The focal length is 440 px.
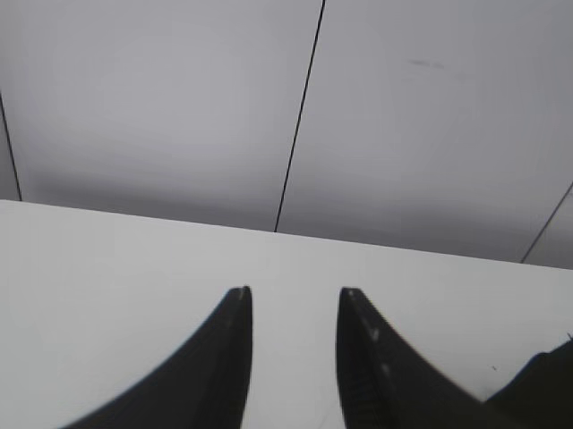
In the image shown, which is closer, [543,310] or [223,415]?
[223,415]

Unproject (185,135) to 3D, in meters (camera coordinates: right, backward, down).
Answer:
(-0.136, -0.577, -0.088)

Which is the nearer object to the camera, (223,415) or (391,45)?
(223,415)

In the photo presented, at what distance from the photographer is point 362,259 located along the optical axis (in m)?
0.561

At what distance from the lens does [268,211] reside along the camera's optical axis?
663mm

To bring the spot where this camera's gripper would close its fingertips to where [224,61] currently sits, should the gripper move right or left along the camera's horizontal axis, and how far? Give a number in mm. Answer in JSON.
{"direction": "left", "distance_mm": 79}

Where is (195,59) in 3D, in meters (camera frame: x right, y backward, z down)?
(-0.111, -0.522, -0.169)

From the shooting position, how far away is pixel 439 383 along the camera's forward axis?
0.246 feet

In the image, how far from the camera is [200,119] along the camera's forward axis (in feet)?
1.851

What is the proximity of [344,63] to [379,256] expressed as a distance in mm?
249

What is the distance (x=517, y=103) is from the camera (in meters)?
0.588

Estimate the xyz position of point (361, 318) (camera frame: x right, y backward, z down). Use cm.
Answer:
(1.6, -9.7, 2.6)

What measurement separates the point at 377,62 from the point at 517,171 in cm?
28.1

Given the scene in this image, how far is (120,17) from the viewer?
0.497m

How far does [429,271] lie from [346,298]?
19.43 inches

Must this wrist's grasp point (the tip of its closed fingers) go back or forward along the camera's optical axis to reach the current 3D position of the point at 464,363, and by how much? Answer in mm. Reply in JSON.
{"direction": "forward", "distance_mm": 344}

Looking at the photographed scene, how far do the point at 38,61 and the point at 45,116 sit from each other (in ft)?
0.233

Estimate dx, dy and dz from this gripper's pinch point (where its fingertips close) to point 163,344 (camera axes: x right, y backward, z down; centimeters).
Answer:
(-11.7, -28.2, 9.7)

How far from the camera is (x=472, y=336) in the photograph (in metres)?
0.495

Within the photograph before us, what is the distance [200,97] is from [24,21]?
20.7 centimetres

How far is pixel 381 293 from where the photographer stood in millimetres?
524

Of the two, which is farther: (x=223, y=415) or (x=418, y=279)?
(x=418, y=279)

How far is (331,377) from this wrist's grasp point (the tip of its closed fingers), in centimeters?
32.4

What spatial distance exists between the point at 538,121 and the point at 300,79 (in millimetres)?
334

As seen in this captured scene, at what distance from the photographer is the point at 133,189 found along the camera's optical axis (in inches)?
24.78
